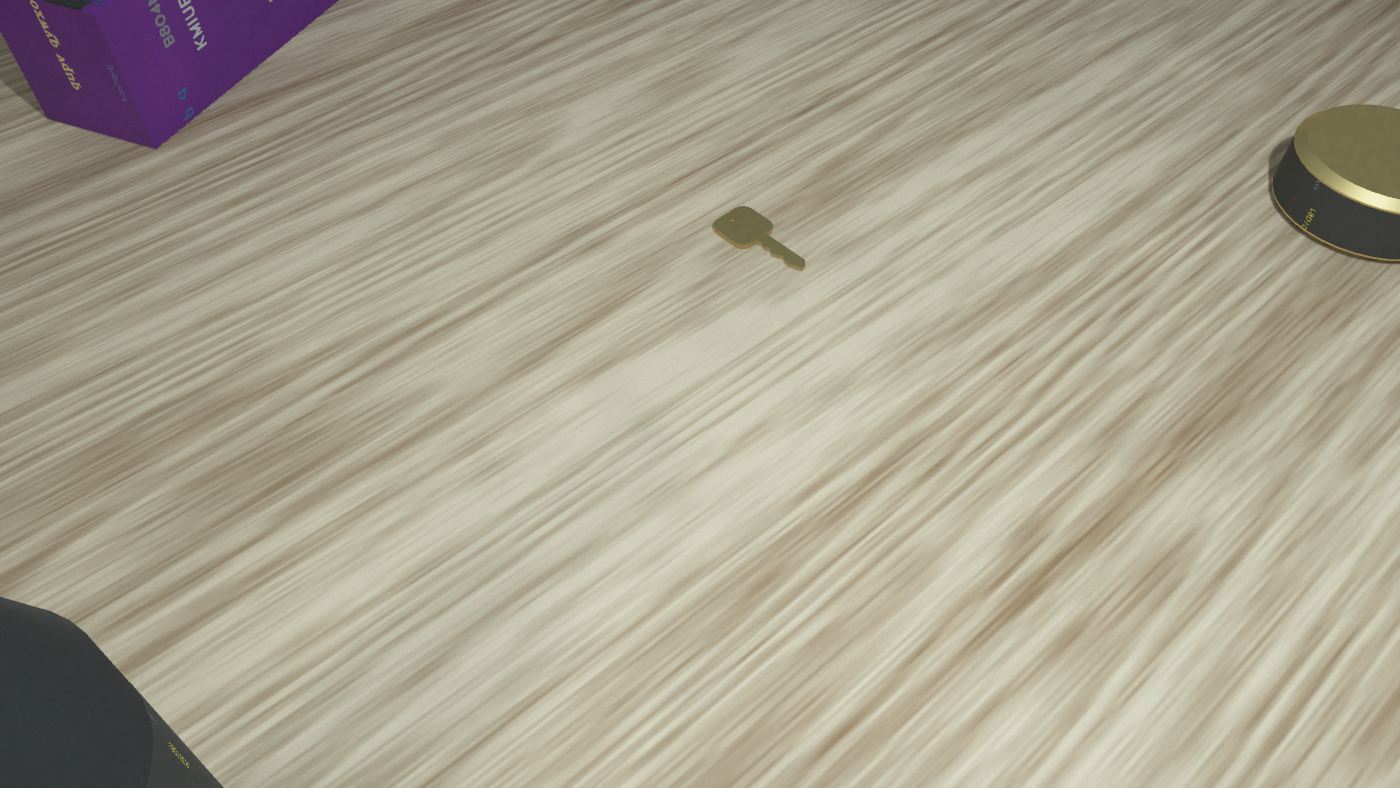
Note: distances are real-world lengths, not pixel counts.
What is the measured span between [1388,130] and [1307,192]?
0.182ft

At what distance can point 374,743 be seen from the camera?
34.4 centimetres

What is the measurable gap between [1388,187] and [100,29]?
1.972ft

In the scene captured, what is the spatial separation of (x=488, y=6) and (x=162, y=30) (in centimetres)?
19.1

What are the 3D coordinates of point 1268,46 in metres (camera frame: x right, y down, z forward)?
(0.335, -0.205, 0.623)

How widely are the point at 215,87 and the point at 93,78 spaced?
0.207ft

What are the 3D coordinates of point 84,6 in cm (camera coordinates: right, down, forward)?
(-28.9, -18.2, 49.8)

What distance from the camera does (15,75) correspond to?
59.8cm

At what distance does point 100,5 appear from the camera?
19.62 inches

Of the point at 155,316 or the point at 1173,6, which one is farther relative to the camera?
the point at 1173,6

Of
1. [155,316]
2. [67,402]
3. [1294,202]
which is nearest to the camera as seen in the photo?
[67,402]

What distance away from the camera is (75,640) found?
0.210m

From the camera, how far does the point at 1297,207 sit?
1.664 ft

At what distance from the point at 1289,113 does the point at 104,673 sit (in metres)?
0.611

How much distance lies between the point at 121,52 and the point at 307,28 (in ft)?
0.448

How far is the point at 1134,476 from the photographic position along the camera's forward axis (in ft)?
1.365

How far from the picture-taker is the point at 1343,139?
0.504 m

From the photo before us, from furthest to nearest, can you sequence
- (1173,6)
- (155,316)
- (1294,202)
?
(1173,6)
(1294,202)
(155,316)

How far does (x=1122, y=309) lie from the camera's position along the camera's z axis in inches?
18.80

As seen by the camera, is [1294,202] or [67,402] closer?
[67,402]

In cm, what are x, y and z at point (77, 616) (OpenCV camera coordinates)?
(-22.0, 7.8, 37.4)

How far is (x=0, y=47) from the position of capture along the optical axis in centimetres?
61.7

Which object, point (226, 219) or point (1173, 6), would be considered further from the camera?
point (1173, 6)
